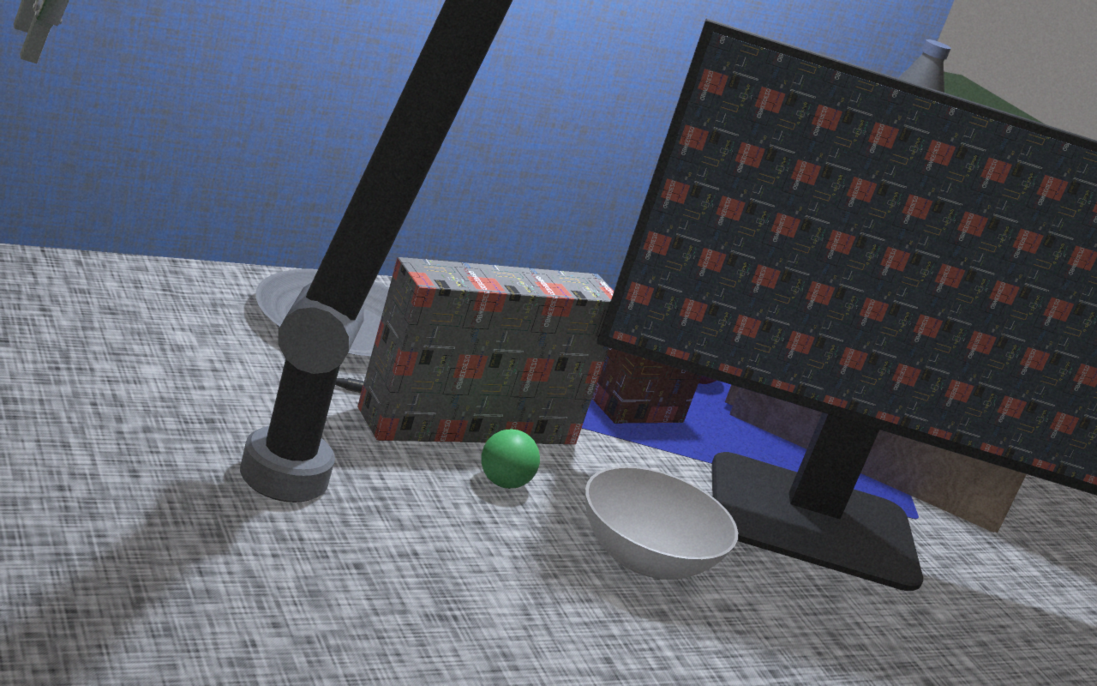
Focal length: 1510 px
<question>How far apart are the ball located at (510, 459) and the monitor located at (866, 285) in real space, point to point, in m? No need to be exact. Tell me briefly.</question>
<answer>Around 0.4 meters.</answer>
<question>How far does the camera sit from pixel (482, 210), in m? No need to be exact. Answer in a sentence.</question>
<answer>It's roughly 2.1 meters from the lens.</answer>
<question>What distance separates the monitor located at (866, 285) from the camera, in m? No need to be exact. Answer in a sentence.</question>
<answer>It's about 1.5 meters away.</answer>
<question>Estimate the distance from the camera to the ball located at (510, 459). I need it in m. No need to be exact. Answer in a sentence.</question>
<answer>It's about 1.4 meters away.</answer>
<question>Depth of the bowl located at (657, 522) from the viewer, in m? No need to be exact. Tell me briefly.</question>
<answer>Around 1.5 meters.</answer>
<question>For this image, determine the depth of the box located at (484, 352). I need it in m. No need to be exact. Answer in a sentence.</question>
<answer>The box located at (484, 352) sits about 1.5 meters away.</answer>
